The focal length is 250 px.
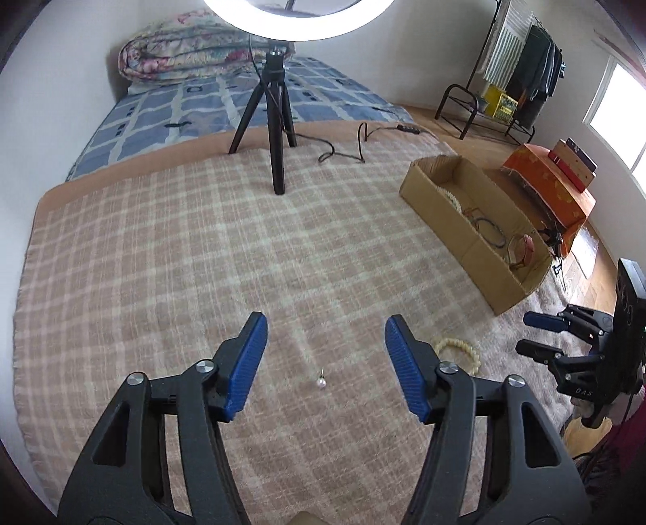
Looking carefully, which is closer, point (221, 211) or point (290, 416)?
point (290, 416)

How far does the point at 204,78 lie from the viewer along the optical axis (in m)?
0.700

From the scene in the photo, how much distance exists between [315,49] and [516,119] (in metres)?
1.983

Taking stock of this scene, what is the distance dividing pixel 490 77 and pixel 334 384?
7.226 ft

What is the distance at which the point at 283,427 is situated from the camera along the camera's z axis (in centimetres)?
17.5

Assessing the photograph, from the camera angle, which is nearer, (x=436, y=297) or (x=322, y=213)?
(x=436, y=297)

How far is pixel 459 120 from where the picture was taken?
1.795m

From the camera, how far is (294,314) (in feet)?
0.789

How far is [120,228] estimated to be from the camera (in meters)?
0.255

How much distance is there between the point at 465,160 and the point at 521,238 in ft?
0.607

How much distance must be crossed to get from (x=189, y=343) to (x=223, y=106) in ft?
1.973

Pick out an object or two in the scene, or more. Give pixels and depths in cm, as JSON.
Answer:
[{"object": "small white pearl earring", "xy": [321, 382], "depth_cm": 20.4}]

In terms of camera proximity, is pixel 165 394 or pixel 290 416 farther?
pixel 290 416

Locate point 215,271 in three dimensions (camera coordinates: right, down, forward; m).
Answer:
(-0.118, 0.017, 0.252)

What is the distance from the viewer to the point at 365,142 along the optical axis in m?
0.471

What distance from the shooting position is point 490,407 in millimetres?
58

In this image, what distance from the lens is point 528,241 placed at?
28.8cm

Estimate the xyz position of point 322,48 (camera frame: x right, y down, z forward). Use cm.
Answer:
(-1.1, -128.8, 116.2)
